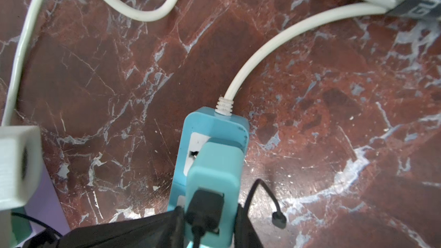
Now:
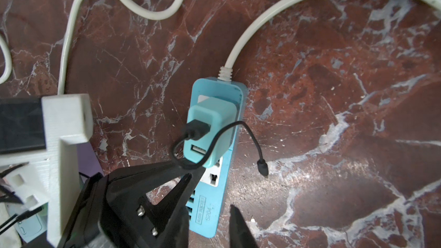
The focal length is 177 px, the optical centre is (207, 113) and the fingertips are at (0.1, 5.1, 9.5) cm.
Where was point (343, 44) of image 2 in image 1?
[365, 68]
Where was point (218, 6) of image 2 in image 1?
[219, 12]
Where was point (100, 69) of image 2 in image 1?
[66, 76]
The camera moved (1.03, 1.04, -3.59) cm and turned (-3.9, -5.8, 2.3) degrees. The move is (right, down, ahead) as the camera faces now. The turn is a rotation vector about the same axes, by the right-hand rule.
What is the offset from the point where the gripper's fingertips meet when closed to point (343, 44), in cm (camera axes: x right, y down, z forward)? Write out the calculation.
Match in image 1: (365, 68)
Lens distortion: small
Corrected for the turn = (365, 68) rotated by (3.9, 5.8, -2.3) degrees = (402, 42)
Parallax in x = 402 - 343 = 59 px
Pixels from centre = 402 - 207 = 195 px
Depth = (focal length * move right - pixels from centre * move ahead) / parallax = (177 * 1.03 - 195 * (-3.59)) / 59 = (182.31 - (-700.05)) / 59 = 882.36 / 59 = 15.0 cm
Right of the camera ~ 11.6 cm
Down from the camera ~ -5.4 cm
From the fingertips = (right, down, depth) - fingertips = (11.6, -5.4, 15.0) - (0.1, 5.1, 9.5) = (11.5, -10.5, 5.5) cm
Between the fingers? no
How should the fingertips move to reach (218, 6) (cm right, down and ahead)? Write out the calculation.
Match in image 1: (219, 12)
Lens distortion: small
Corrected for the turn = (219, 12) rotated by (3.9, 5.8, -2.3) degrees = (234, -7)
Parallax in x = 234 - 218 = 16 px
Pixels from centre = 234 - 207 = 27 px
Depth = (focal length * move right - pixels from centre * move ahead) / parallax = (177 * 1.03 - 27 * (-3.59)) / 16 = (182.31 - (-96.93)) / 16 = 279.24 / 16 = 17.5 cm
Right of the camera ~ 1.1 cm
Down from the camera ~ -9.9 cm
From the fingertips = (right, down, depth) - fingertips = (1.1, -9.9, 17.5) - (0.1, 5.1, 9.5) = (1.0, -15.0, 8.0) cm
Between the fingers? no
